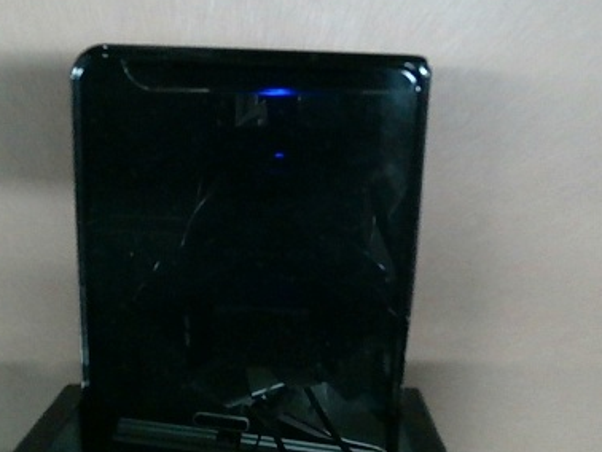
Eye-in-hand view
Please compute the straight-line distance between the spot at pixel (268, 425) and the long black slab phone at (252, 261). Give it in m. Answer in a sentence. It's about 0.037 m.
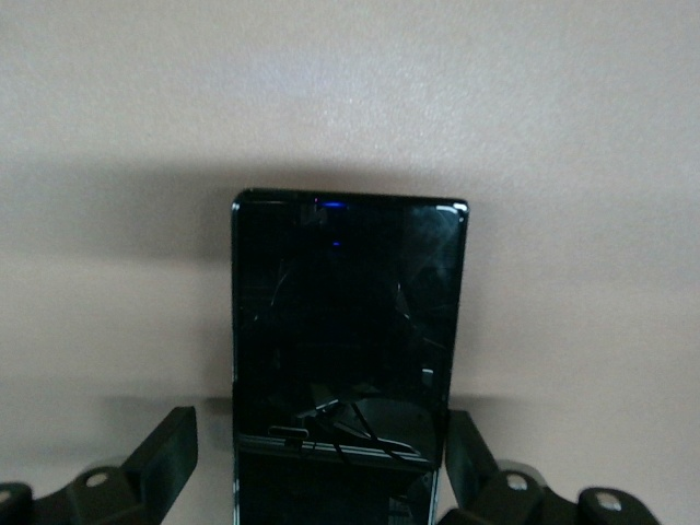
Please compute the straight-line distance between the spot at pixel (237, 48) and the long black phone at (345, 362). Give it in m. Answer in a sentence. It's about 0.100 m.
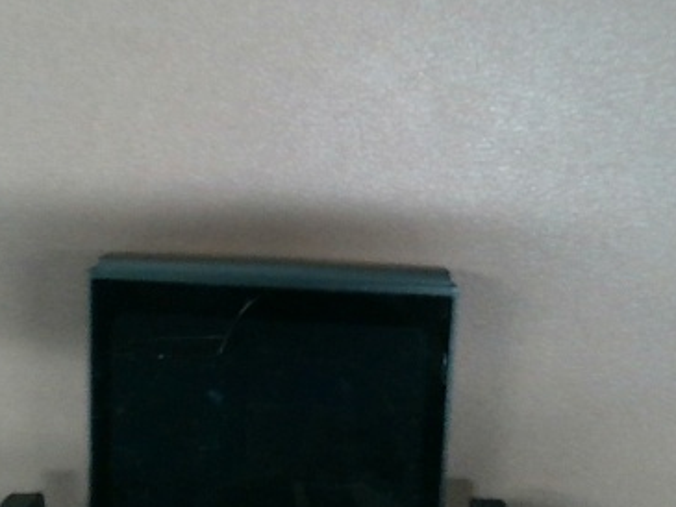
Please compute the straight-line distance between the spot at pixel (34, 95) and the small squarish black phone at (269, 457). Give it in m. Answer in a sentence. It's about 0.091 m.
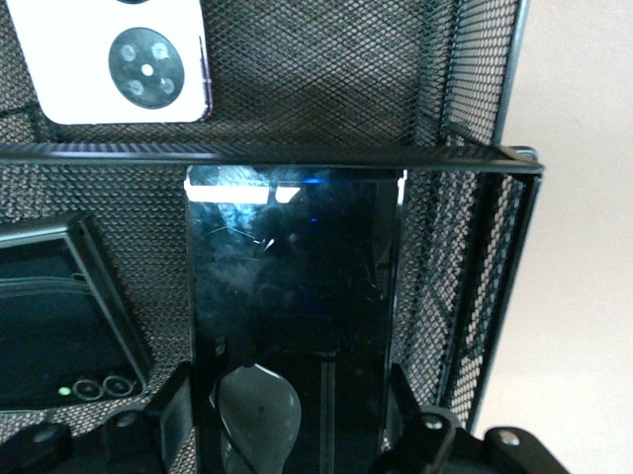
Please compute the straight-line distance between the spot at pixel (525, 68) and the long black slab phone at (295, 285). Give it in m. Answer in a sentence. It's about 0.214 m.
